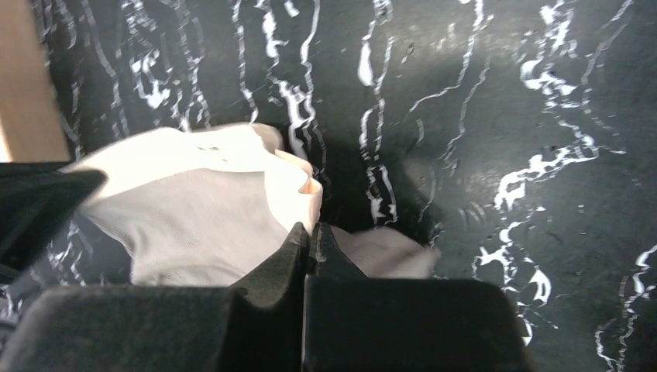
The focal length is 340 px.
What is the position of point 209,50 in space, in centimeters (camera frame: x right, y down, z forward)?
(-9.1, -10.5, 25.4)

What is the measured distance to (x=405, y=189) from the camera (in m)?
0.242

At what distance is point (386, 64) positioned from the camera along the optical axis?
0.218 m

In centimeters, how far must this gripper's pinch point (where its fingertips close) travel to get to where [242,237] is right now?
13.1

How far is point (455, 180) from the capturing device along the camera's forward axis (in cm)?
22.9

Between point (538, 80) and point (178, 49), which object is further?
point (178, 49)

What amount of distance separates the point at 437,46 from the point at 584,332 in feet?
0.735

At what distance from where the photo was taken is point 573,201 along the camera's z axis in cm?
21.1

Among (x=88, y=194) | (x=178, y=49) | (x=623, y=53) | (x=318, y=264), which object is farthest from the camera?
(x=178, y=49)

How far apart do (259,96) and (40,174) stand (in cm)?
15.1

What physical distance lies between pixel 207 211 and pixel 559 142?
24.5 centimetres

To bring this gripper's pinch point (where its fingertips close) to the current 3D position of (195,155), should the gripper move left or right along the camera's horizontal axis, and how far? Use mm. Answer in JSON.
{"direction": "left", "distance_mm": 85}

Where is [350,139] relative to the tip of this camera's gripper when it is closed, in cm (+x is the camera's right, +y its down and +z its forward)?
(2.3, -5.3, 9.3)

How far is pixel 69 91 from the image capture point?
0.310 m

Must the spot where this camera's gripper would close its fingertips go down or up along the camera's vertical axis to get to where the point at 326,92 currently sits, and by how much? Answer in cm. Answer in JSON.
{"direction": "up", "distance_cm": 8.6}

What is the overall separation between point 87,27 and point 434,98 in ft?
0.950

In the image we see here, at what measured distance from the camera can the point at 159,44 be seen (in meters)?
0.265

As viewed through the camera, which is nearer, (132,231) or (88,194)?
(88,194)

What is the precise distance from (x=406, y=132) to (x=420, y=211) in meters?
0.058

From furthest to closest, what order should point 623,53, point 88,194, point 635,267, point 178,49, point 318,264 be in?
point 178,49
point 88,194
point 635,267
point 623,53
point 318,264

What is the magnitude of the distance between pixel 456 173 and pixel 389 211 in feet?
0.182

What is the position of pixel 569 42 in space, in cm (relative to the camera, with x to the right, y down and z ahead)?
(13.4, -8.2, 18.5)

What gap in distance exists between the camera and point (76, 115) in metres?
0.317

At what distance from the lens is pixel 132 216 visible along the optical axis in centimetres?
26.0

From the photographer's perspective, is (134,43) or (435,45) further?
(134,43)

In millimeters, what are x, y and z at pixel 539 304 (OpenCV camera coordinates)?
(151, 83, 239)

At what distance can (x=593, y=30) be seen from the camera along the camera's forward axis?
18.0cm
